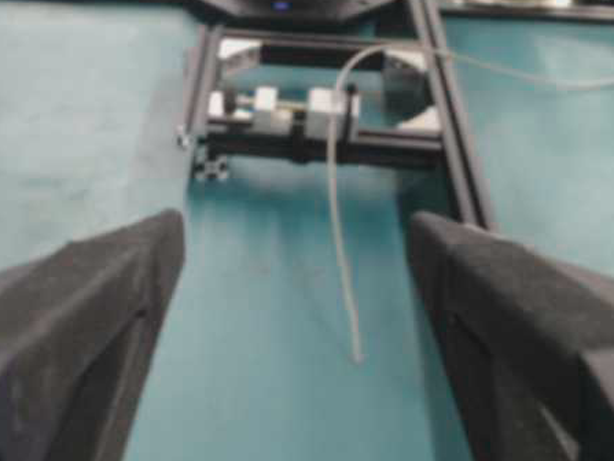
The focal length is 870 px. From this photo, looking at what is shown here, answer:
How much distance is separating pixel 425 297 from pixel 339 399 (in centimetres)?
28.2

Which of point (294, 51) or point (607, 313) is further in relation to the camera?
point (294, 51)

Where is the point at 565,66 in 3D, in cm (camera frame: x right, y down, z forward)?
(21.4, -13.6, 72.5)

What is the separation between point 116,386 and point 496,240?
6.4 centimetres

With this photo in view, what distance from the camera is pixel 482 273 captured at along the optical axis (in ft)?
0.405

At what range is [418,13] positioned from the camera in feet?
2.330

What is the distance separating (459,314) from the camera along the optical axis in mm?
139

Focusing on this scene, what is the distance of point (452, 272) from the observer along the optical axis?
0.138m

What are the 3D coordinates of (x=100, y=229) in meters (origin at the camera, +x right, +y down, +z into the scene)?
(-0.123, 0.000, 0.517)

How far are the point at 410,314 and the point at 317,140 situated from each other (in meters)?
0.128

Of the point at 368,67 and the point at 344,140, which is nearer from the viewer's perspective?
the point at 344,140

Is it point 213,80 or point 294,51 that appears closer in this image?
point 213,80

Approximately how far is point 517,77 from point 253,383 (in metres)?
0.389

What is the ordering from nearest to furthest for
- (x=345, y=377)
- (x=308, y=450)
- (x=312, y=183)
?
(x=308, y=450) < (x=345, y=377) < (x=312, y=183)

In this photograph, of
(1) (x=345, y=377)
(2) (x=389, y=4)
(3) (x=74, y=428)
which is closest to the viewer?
(3) (x=74, y=428)

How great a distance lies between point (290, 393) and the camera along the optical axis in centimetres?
43.4

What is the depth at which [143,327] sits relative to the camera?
0.471 feet

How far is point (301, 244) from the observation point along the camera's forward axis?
0.522m

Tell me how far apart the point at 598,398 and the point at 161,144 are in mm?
524

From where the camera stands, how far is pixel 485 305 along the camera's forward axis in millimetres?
122

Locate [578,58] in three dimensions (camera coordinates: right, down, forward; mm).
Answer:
(229, -145, 739)

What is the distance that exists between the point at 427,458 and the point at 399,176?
8.87 inches

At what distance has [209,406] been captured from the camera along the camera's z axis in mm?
422
